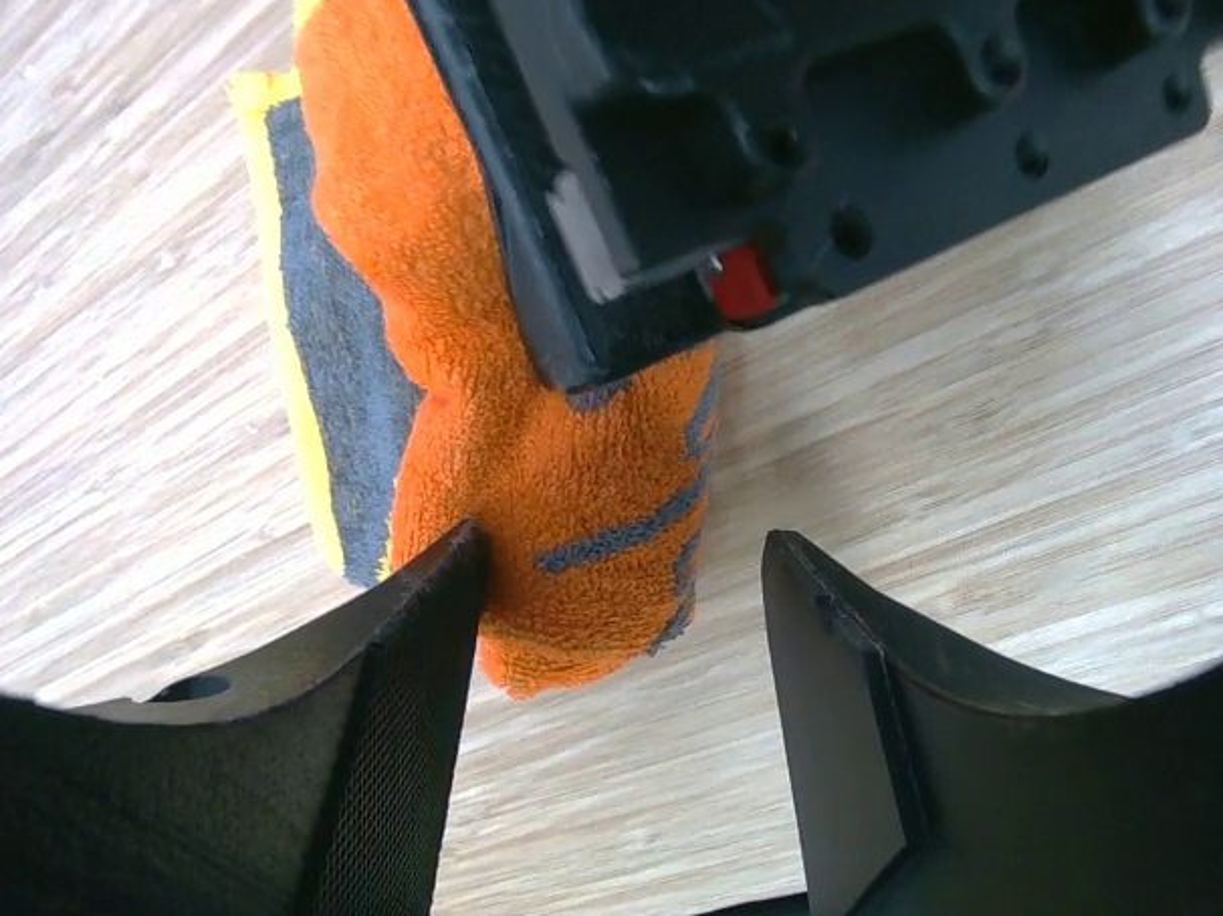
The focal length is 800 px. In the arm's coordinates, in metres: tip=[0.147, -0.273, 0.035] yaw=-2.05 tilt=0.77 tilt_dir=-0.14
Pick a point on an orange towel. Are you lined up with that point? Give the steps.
Orange towel: pixel (586, 489)
Spot straight below the gripper: (629, 549)
Gap right in the image ≈ -0.002 m
Gap up in the image ≈ 0.015 m
Image right, in the arm's axes = (cos(yaw), sin(yaw)) = (cos(-2.05), sin(-2.05)) = (-0.461, -0.887)
Image up, in the arm's axes = (-sin(yaw), cos(yaw)) = (0.887, -0.461)
Move = gap right × image right + gap up × image up = -0.002 × (-0.461, -0.887) + 0.015 × (0.887, -0.461) = (0.014, -0.005) m
New position = tip + move = (0.147, -0.273) + (0.014, -0.005) = (0.161, -0.278) m
Length of the move = √(0.014² + (-0.005)²) = 0.015 m
Lined up (within 0.02 m)? 0.015 < 0.02, so yes
